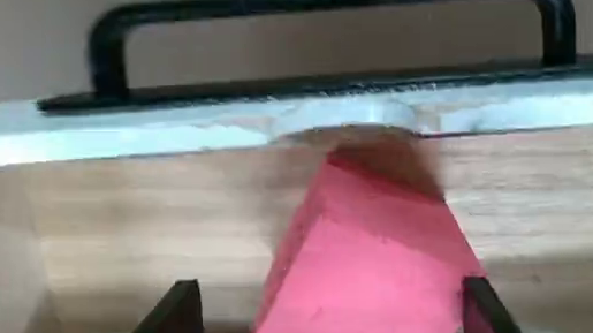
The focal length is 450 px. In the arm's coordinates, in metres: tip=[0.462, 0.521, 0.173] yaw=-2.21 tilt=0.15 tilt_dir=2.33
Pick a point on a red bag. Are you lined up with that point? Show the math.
Red bag: pixel (366, 285)
Where the gripper would land: (336, 280)
Gap right in the picture ≈ 0.011 m
Gap up in the picture ≈ 0.011 m
Picture right, in the arm's axes = (cos(yaw), sin(yaw)) = (cos(-2.21), sin(-2.21)) = (-0.597, -0.803)
Picture up, in the arm's axes = (-sin(yaw), cos(yaw)) = (0.803, -0.597)
Move = gap right × picture right + gap up × picture up = 0.011 × (-0.597, -0.803) + 0.011 × (0.803, -0.597) = (0.002, -0.015) m
Goal = tip + move = (0.462, 0.521) + (0.002, -0.015) = (0.464, 0.506) m
Distance to move = √(0.002² + (-0.015)²) = 0.015 m
Lined up (within 0.02 m)? 0.015 < 0.02, so yes
